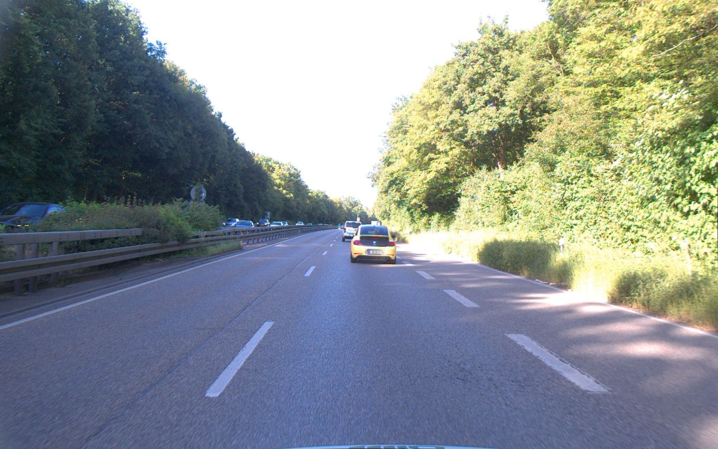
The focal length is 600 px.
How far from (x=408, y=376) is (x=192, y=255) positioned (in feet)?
54.4

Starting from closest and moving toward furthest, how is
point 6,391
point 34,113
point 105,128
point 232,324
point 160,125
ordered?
point 6,391, point 232,324, point 34,113, point 105,128, point 160,125

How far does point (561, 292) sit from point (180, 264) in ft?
37.6

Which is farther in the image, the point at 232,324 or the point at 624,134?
the point at 624,134

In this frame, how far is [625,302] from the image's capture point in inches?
499

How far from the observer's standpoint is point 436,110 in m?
53.5

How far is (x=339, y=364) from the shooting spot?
21.6 ft

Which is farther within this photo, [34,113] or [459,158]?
[459,158]

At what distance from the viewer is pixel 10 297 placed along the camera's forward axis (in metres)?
10.6

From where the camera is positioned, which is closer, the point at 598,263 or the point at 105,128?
the point at 598,263

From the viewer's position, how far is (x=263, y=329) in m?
8.62

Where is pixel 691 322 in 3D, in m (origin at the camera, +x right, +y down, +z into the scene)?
(5.48, 1.63, 10.13)

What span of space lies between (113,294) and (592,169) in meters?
18.5

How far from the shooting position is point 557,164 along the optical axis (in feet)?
89.1

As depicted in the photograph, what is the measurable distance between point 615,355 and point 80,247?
1160 centimetres

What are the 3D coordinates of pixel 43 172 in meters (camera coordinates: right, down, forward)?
(-24.74, -3.58, 46.55)

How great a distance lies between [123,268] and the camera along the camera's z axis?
1528 centimetres

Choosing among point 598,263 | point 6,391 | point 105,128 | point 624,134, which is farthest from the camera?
point 105,128

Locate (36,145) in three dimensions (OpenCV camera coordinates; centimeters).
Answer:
(-2255, -490, 4145)

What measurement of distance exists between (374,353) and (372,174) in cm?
6945

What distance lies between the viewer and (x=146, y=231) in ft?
55.1

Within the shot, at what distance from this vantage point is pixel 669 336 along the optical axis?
8.72m

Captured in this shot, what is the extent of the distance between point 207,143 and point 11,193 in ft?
109
